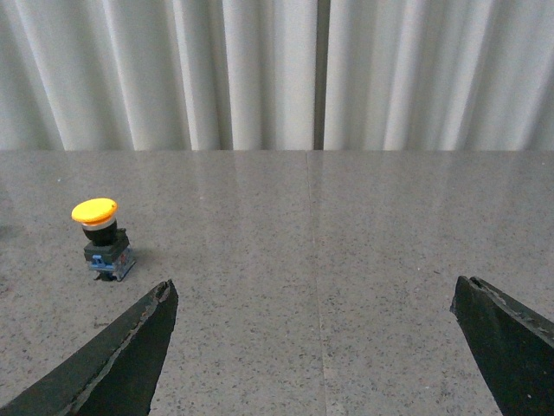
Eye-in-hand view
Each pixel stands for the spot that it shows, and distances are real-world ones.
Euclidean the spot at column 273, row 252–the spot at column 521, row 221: 320 millimetres
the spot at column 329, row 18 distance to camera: 556 millimetres
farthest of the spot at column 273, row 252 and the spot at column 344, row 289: The spot at column 273, row 252
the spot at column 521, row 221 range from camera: 435 millimetres
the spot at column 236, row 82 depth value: 609 millimetres
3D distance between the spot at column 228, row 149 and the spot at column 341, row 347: 514 millimetres
